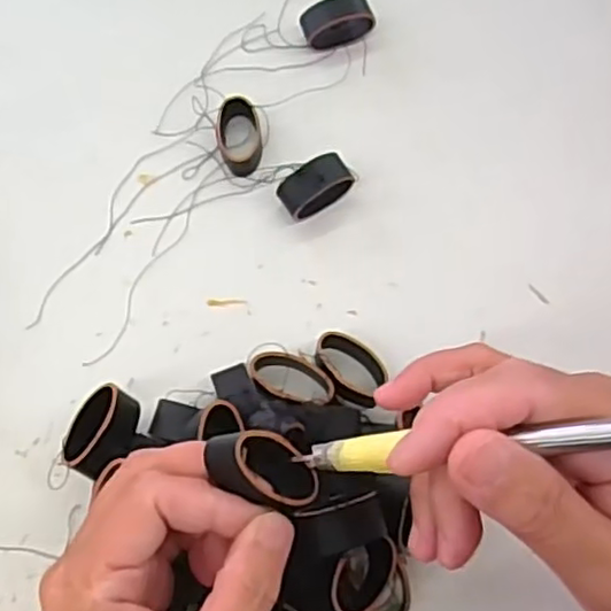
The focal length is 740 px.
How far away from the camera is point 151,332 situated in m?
0.371

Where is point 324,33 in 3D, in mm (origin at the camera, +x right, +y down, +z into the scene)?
(10, -151, 410)

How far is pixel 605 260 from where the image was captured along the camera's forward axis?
1.235 feet

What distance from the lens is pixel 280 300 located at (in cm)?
37.5

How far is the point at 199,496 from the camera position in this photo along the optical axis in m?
0.244

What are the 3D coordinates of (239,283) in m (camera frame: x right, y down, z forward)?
(-0.034, -0.012, 0.379)

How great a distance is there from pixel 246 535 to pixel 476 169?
233mm

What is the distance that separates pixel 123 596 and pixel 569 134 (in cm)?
31.1

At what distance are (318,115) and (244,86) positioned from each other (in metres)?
0.045

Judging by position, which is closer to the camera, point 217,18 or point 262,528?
point 262,528

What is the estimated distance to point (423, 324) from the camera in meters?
0.369

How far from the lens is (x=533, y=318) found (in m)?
0.368

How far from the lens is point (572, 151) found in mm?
390

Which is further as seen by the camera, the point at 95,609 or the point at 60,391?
the point at 60,391

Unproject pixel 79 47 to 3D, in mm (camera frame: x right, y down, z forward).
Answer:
(-130, -148, 420)

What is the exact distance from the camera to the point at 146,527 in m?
0.235

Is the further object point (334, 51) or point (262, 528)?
point (334, 51)

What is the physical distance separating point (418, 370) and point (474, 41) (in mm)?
231

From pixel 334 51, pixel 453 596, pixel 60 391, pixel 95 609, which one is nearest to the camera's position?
pixel 95 609

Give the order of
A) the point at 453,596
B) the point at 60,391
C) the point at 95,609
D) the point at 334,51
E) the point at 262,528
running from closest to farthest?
the point at 95,609, the point at 262,528, the point at 453,596, the point at 60,391, the point at 334,51

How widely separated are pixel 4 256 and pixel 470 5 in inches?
11.52

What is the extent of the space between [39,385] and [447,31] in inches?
11.46

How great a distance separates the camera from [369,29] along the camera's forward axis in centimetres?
41.4
